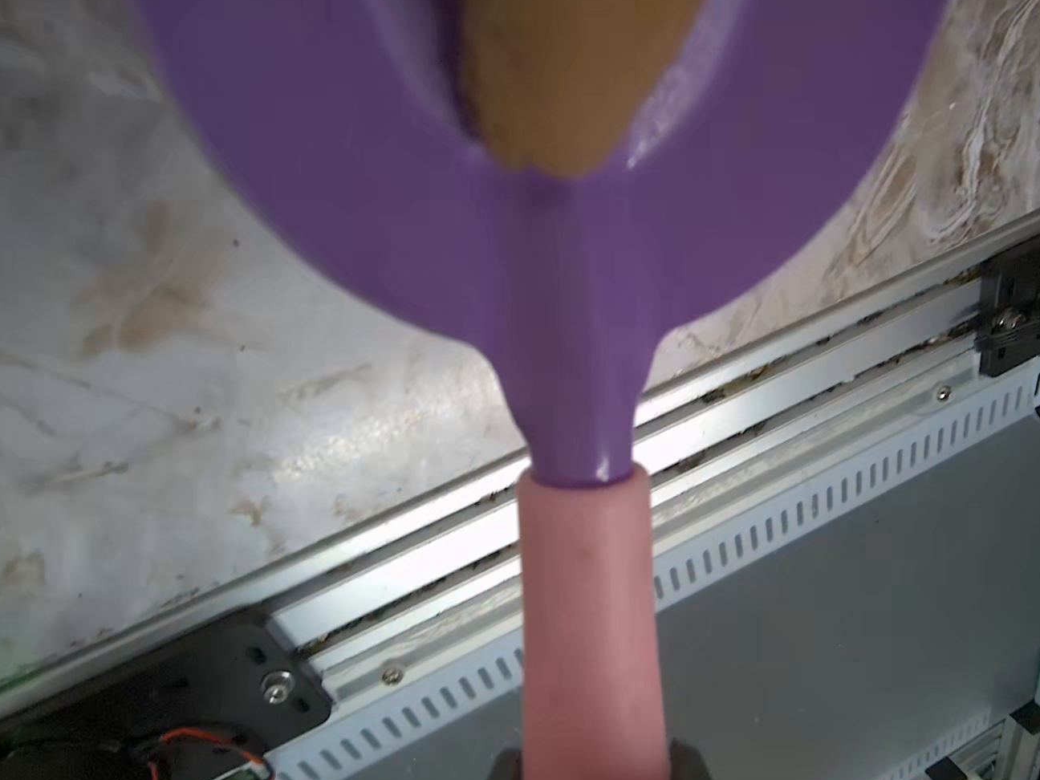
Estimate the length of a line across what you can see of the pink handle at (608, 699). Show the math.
Real size ~ 1.9 cm
Edges: (522, 701), (661, 699)
Size in the image = sqrt((661 - 522)**2 + (701 - 699)**2) = 139 px
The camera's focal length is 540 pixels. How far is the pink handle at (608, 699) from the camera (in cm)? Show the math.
Distance from the camera = focal length * real size / size in the image = 540 * 1.9 / 139 = 7.4 cm
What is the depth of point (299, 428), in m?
0.216
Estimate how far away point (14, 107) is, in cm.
15.5
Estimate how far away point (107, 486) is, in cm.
20.1
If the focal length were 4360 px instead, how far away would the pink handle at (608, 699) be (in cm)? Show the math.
Distance from the camera = focal length * real size / size in the image = 4360 * 1.9 / 139 = 59.6 cm
